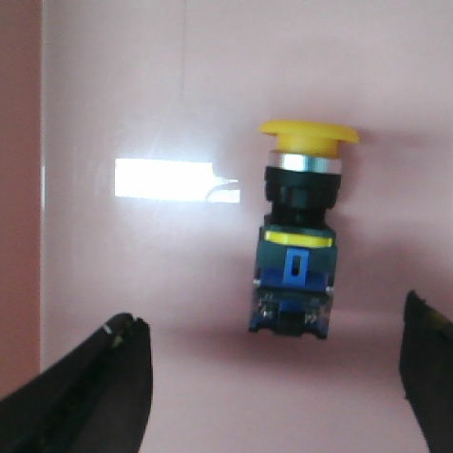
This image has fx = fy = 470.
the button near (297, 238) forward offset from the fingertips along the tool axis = 5 centimeters
